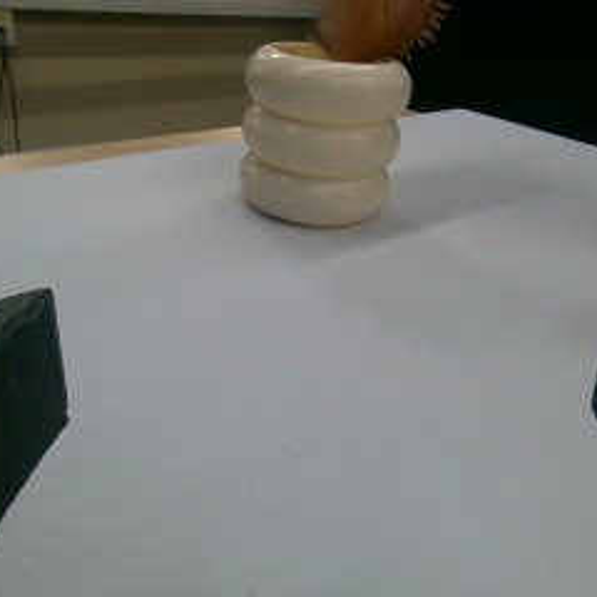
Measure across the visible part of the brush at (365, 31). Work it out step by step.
Physical size ≈ 7.5 cm
Edge pixels: (317, 31), (436, 31)
Size in the image = 436 − 317 = 119 px
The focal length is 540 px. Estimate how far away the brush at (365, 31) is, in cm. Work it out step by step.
Distance from the camera = focal length × physical size ÷ size in the image = 540 × 7.5 ÷ 119 = 34.0 cm
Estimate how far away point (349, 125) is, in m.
0.317
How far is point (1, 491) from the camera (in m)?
0.074
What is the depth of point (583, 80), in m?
0.830
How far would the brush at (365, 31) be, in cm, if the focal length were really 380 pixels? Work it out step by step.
Distance from the camera = focal length × physical size ÷ size in the image = 380 × 7.5 ÷ 119 = 23.9 cm
